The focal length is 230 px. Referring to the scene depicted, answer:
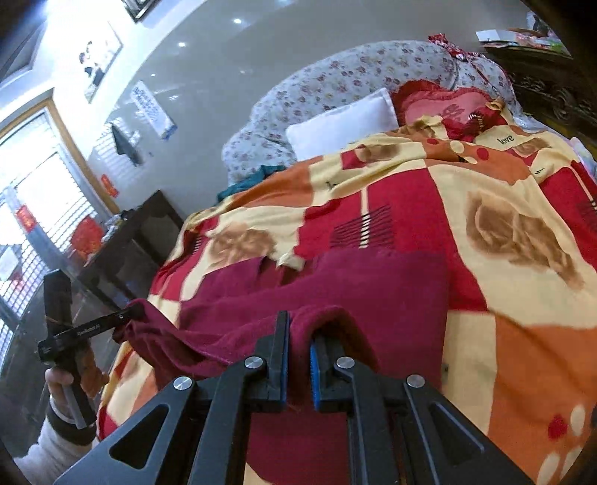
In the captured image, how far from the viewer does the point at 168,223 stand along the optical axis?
1.781 m

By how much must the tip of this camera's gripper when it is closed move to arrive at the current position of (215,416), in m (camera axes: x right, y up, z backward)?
(-0.024, -0.008, 0.079)

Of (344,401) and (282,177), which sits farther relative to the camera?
(282,177)

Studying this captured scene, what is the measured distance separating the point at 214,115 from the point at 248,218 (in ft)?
3.378

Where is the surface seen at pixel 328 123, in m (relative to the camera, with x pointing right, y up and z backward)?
(0.114, 0.454, -0.676)

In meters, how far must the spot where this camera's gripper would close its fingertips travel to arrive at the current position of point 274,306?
0.144

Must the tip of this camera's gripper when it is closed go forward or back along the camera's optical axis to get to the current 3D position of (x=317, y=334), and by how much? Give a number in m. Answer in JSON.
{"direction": "back", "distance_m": 0.033}

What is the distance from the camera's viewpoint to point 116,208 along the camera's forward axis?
1904 millimetres

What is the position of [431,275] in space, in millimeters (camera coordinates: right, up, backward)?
(124, -16, -180)

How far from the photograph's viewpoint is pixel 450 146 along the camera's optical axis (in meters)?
0.359

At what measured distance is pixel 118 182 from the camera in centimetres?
167.3

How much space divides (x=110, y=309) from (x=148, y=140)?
162.6cm

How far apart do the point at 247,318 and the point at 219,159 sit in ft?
4.337

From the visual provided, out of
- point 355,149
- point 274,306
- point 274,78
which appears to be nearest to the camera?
point 274,306

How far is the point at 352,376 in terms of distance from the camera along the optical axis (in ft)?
0.227

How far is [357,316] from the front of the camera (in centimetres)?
19.0

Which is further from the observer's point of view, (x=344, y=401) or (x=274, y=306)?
(x=274, y=306)

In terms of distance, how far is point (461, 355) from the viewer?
0.465ft

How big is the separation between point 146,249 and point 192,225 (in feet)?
6.465

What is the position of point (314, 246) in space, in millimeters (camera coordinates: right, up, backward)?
(33, 17, -375)

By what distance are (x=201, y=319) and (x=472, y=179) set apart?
0.494 meters

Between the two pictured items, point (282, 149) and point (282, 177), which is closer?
point (282, 177)

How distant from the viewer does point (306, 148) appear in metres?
0.738

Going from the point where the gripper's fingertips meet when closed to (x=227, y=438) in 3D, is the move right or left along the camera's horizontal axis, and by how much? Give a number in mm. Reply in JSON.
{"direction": "left", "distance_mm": 18}

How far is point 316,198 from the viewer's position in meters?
0.483

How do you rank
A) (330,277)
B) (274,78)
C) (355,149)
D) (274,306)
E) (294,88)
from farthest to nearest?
1. (274,78)
2. (294,88)
3. (355,149)
4. (274,306)
5. (330,277)

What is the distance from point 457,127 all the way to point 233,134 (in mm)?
1154
